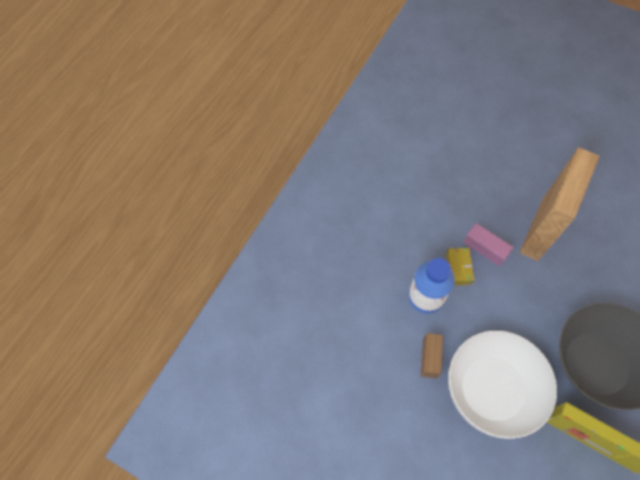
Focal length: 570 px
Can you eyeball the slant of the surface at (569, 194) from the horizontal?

0°

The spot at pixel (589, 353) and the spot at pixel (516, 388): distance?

11.6 cm

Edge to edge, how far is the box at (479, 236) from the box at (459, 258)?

1.1 cm

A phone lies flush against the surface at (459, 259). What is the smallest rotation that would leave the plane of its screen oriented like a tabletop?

0°

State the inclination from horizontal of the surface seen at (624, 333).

59°

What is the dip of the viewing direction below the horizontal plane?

65°

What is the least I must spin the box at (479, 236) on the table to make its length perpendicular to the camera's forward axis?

39°

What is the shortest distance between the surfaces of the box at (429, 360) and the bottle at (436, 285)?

3.8 cm

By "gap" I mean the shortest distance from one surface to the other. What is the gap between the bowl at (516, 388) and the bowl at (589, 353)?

1.4 cm

